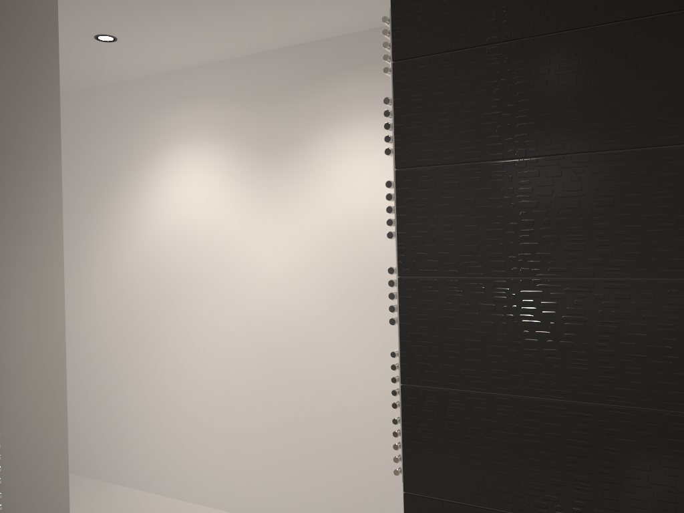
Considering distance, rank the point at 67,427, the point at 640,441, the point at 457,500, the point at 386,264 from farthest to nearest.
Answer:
the point at 386,264
the point at 67,427
the point at 457,500
the point at 640,441

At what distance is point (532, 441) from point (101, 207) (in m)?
3.19

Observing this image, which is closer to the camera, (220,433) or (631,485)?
(631,485)

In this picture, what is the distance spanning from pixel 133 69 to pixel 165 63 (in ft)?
0.74

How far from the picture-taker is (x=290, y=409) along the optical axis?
3121 millimetres

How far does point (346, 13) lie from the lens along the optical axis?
2681 millimetres

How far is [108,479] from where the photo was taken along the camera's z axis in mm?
3779

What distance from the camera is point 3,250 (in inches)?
71.3

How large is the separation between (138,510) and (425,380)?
8.54 ft

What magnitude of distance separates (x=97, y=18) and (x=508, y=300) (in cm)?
225

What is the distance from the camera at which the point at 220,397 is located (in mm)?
3344

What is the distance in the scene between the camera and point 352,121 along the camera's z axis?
2936 mm

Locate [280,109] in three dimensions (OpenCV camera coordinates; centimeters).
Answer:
(-32, -68, 314)

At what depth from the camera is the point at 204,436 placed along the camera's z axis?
11.2 feet

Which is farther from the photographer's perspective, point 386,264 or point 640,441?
point 386,264

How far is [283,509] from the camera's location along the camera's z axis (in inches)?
124

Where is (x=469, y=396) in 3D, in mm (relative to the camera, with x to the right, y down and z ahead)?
(312, 391, 1453)

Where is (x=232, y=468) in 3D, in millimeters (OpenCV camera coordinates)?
(-610, 1293, 3306)

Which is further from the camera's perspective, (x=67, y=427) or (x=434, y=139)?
(x=67, y=427)

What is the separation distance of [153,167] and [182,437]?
1612 mm

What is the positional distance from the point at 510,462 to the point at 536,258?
19.3 inches

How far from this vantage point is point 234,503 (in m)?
3.30

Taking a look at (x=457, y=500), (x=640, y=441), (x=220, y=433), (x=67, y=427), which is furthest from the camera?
(x=220, y=433)
